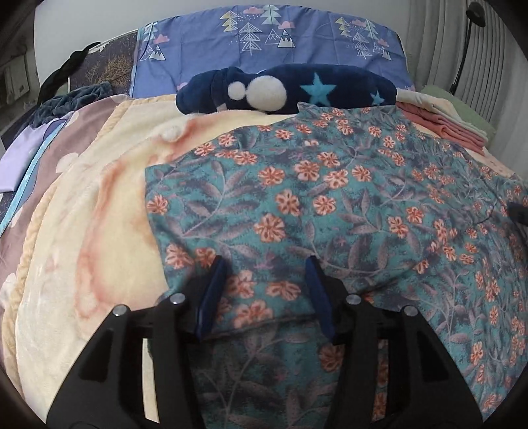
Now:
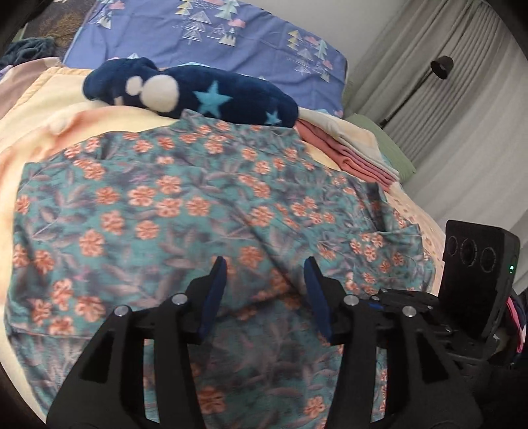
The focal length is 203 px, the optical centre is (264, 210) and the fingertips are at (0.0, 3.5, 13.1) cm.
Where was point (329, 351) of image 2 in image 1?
[482, 296]
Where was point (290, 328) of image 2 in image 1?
[456, 274]
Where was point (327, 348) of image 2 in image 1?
[481, 292]
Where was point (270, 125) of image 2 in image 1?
[377, 106]
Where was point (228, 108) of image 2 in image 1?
[336, 95]
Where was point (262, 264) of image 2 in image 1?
[424, 220]
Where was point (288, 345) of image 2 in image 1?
[459, 288]
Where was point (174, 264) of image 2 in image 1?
[358, 232]
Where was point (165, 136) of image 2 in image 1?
[299, 124]
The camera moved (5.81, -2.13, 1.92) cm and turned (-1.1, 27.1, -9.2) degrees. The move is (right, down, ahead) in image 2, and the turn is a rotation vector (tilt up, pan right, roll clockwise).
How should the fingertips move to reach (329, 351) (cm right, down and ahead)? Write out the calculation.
Same point in image 1: (482, 296)
Lens distortion: too large to triangulate
Depth ≈ 12.6 cm
Right of the camera ≈ 5.2 cm
Down from the camera ≈ 11.3 cm
Offset = (right, down, depth) - fingertips = (5.2, 11.3, 12.6) - (0.0, 3.5, 13.1) = (5.2, 7.8, -0.5) cm
If I closed now, would that point be between the fingertips? no
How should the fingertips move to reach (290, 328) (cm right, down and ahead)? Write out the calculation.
Same point in image 1: (456, 274)
Lens distortion: too large to triangulate
Depth ≈ 12.8 cm
Right of the camera ≈ 1.9 cm
Down from the camera ≈ 8.6 cm
Offset = (right, down, depth) - fingertips = (1.9, 8.6, 12.8) - (0.0, 3.5, 13.1) = (1.9, 5.1, -0.3) cm
If I closed now, would that point be between the fingertips? no
